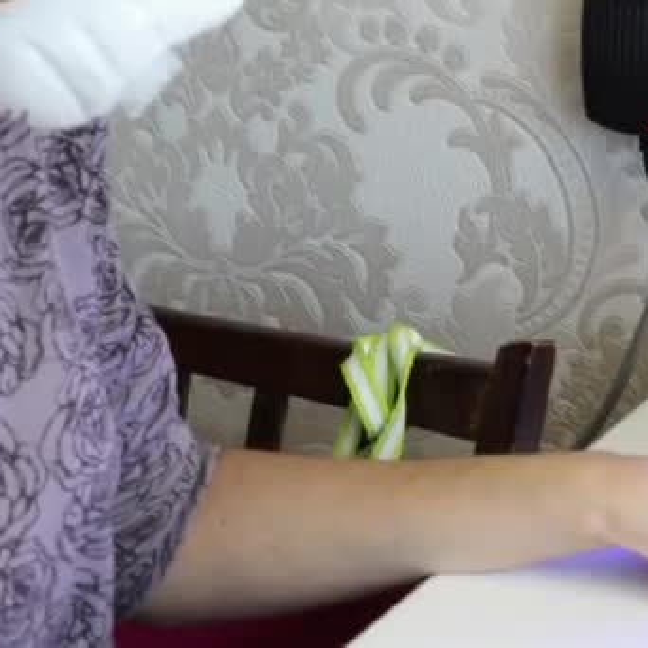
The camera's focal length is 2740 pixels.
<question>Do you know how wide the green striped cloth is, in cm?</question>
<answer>4 centimetres</answer>
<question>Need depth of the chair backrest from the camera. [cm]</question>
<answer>187 centimetres</answer>
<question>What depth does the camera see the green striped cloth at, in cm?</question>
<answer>183 centimetres</answer>
